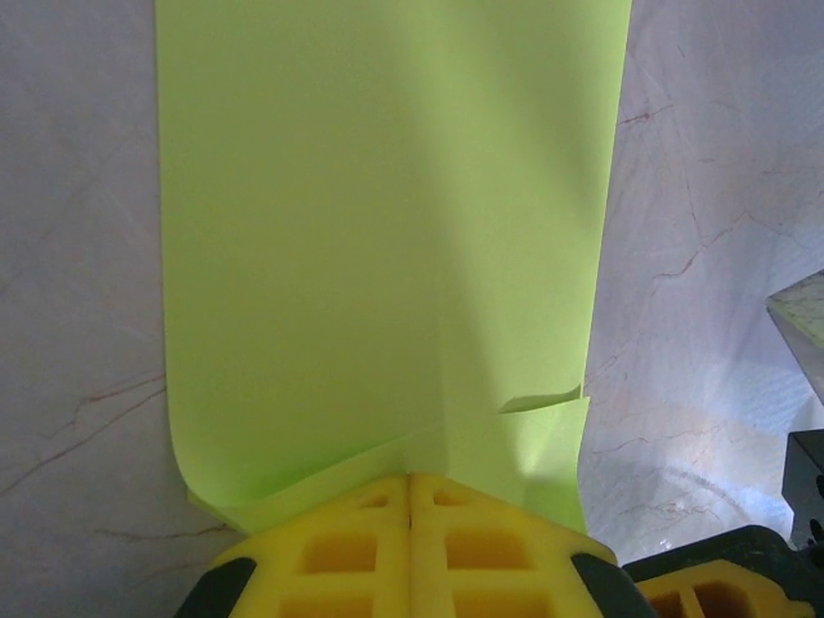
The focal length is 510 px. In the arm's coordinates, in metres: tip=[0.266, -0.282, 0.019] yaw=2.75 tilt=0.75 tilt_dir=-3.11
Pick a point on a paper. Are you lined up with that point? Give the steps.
Paper: at (384, 168)
Going straight down, the gripper lands at: (401, 497)
Offset right in the picture ≈ -0.005 m
Offset up in the picture ≈ 0.060 m
Picture right, in the arm's axes = (cos(yaw), sin(yaw)) = (cos(2.75), sin(2.75)) = (-0.924, 0.382)
Picture up, in the arm's axes = (-sin(yaw), cos(yaw)) = (-0.382, -0.924)
Move = offset right × picture right + offset up × picture up = -0.005 × (-0.924, 0.382) + 0.060 × (-0.382, -0.924) = (-0.018, -0.057) m
Goal = tip + move = (0.266, -0.282) + (-0.018, -0.057) = (0.248, -0.339) m
Distance to move = √((-0.018)² + (-0.057)²) = 0.060 m
Lined up (within 0.02 m)? 0.060 ≥ 0.02, so no
